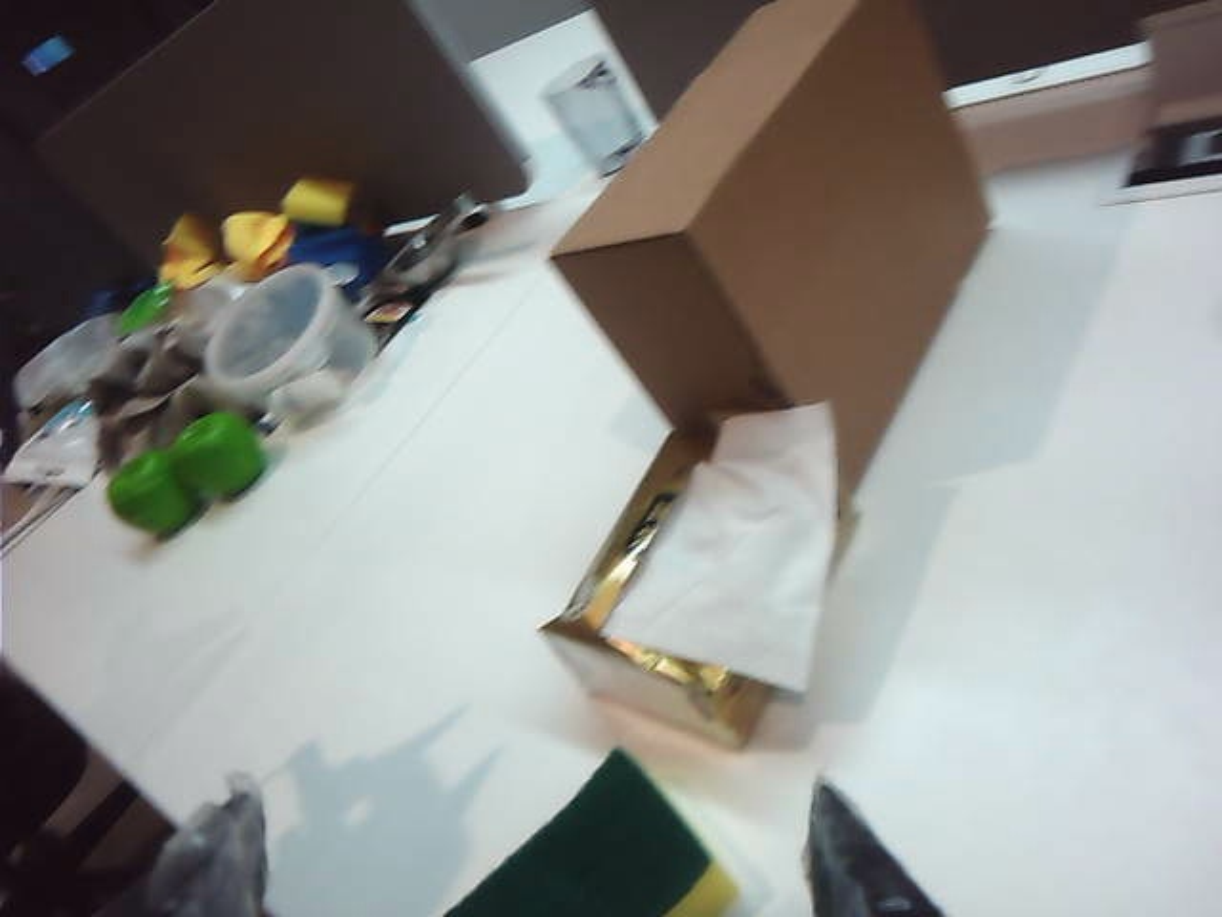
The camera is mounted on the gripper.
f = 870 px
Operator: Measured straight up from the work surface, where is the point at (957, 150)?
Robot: 2.5 inches
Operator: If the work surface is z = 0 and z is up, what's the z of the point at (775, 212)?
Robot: 5.6 inches
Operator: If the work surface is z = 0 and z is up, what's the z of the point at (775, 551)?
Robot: 2.1 inches
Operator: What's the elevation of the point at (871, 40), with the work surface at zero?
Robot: 6.1 inches
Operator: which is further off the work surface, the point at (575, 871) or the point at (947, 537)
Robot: the point at (575, 871)
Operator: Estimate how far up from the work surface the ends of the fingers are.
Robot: 9.7 inches
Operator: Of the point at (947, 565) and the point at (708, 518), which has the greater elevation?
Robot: the point at (708, 518)
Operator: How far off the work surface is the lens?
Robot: 12.6 inches
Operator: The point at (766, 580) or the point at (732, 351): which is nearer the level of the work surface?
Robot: the point at (766, 580)
